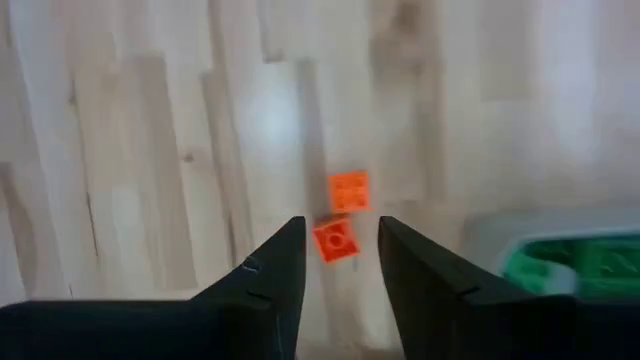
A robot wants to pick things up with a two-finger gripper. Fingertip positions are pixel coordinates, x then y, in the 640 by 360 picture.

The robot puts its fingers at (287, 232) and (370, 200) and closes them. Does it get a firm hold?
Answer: No

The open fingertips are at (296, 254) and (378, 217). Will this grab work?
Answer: Yes

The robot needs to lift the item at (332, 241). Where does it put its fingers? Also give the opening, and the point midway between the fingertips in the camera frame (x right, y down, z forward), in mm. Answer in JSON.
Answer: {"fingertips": [[307, 244], [364, 225]], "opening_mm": 53, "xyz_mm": [15, 50, 283]}

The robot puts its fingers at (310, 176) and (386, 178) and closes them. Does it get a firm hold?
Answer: Yes

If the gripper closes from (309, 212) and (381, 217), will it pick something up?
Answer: No

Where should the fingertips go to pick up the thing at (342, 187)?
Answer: [[318, 192], [379, 189]]

